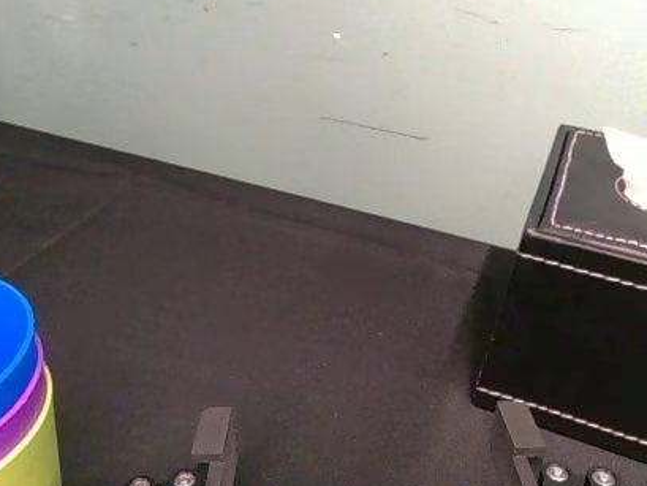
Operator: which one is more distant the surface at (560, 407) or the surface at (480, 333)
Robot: the surface at (480, 333)
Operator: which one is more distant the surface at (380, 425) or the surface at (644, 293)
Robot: the surface at (380, 425)
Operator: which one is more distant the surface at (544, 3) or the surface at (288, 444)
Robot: the surface at (544, 3)
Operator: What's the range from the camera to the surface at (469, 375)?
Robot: 30 cm
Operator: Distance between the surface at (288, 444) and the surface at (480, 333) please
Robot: 13 cm
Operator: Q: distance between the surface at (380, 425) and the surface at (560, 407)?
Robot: 8 cm
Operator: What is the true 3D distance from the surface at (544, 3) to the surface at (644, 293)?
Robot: 42 cm
